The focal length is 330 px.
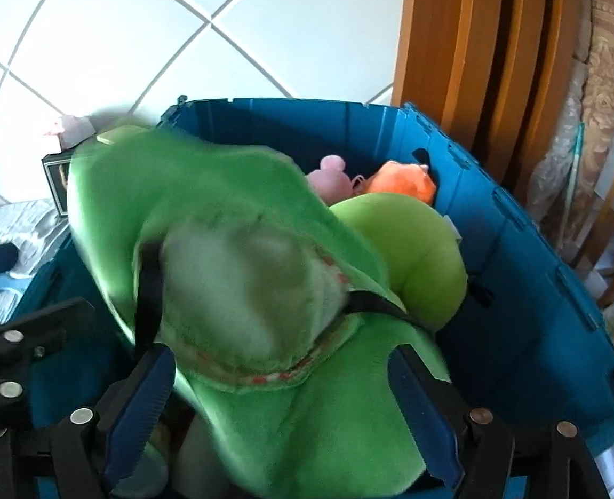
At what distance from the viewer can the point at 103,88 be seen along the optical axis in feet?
2.062

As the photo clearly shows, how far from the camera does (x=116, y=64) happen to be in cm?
59.8

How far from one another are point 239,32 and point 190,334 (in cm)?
71.9

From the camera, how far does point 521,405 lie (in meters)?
0.222

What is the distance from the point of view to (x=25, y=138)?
639 millimetres

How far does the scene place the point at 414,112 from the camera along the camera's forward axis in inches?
19.05

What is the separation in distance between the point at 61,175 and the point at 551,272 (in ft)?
2.961

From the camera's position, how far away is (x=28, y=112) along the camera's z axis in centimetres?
59.8

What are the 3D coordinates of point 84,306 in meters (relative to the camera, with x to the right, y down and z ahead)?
(-0.100, 0.026, 0.122)

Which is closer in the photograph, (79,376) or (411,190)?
(79,376)

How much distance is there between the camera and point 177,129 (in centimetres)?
42.4

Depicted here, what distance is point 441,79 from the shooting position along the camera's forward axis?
633 mm

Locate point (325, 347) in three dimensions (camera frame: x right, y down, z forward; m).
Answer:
(0.009, 0.044, 0.144)

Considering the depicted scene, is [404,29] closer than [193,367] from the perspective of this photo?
No

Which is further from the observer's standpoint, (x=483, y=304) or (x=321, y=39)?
(x=321, y=39)

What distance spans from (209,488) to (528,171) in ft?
3.329

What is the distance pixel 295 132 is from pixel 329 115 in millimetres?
65

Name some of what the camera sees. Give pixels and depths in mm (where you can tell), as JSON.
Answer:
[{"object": "green plush", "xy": [245, 300]}, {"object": "crate", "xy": [528, 300], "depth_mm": 241}]
